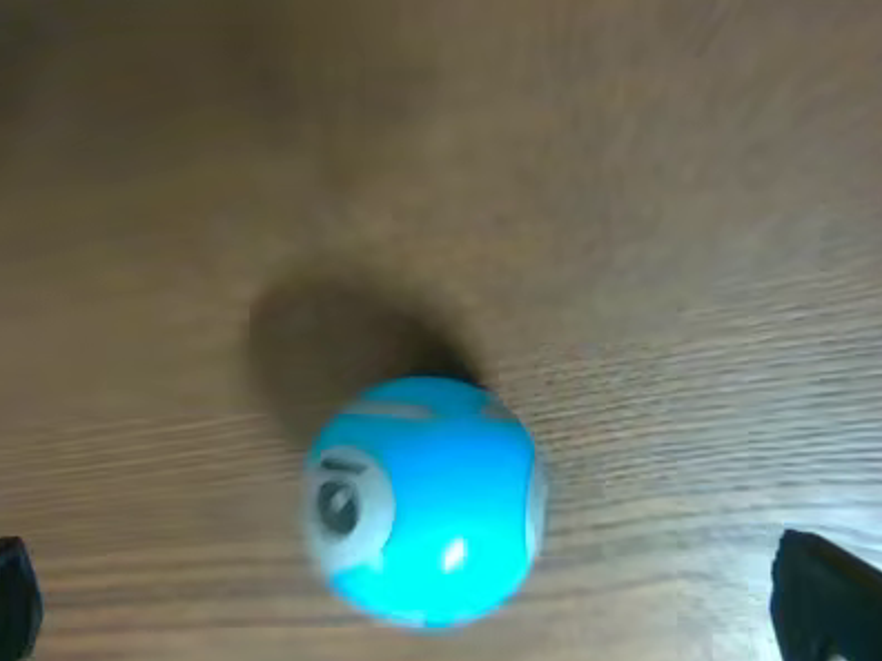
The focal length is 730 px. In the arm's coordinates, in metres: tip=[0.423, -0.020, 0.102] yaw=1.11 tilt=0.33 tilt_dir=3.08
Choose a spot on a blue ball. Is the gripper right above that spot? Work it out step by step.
Blue ball: pixel (424, 492)
Spot straight below the gripper: (424, 439)
Offset right in the image ~ 0.000 m
Offset up in the image ~ -0.010 m
Image right, in the arm's axes = (cos(yaw), sin(yaw)) = (cos(1.11), sin(1.11)) = (0.445, 0.896)
Image up, in the arm's axes = (-sin(yaw), cos(yaw)) = (-0.896, 0.445)
Move = offset right * image right + offset up * image up = 0.000 * (0.445, 0.896) + (-0.010) * (-0.896, 0.445) = (0.009, -0.004) m
Goal = tip + move = (0.423, -0.020) + (0.009, -0.004) = (0.432, -0.024) m
Length of the move = sqrt(0.009**2 + (-0.004)**2) = 0.010 m
Lined up (within 0.02 m)? 0.010 < 0.02, so yes
